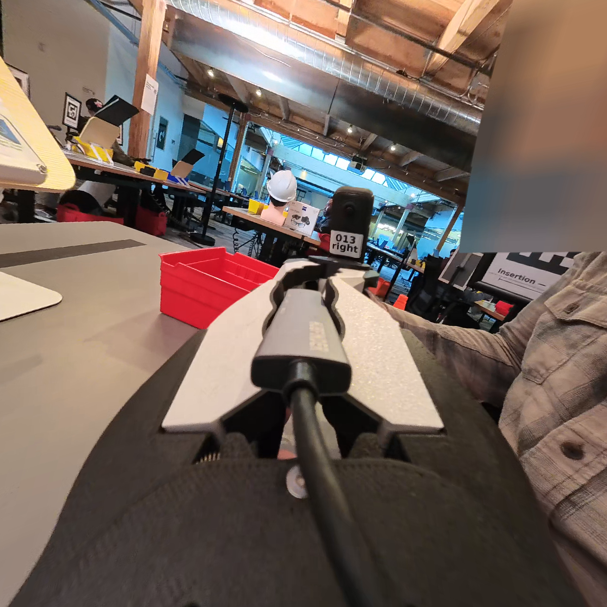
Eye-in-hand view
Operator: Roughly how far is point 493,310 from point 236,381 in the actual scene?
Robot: About 2.93 m.
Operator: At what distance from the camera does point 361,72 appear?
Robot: About 3.18 m.
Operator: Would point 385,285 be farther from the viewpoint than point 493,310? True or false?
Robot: True.
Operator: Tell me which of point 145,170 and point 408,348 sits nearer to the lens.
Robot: Point 408,348.
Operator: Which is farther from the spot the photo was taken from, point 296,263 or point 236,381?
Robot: Point 296,263.
